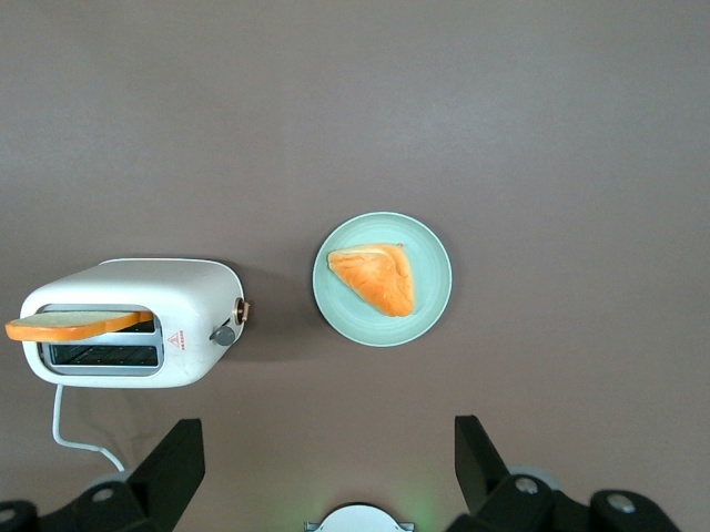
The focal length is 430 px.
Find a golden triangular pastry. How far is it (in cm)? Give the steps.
Position in the image: (374, 276)
Edges: (344, 283), (413, 278)
Apparent span = √((413 − 344)² + (283 − 278)²) = 69 px
Physical span ≈ 9.8 cm
Distance from the camera = focal length × physical span / apparent span = 430 × 9.8 / 69 = 61.1 cm
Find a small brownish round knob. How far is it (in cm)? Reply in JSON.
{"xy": [241, 311], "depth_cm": 60.8}
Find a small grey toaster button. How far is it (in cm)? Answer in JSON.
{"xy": [225, 335], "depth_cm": 50.4}
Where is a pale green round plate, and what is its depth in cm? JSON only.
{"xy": [433, 299], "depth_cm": 63.3}
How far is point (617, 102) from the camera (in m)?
0.584
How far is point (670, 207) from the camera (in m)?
0.612
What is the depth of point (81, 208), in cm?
62.6
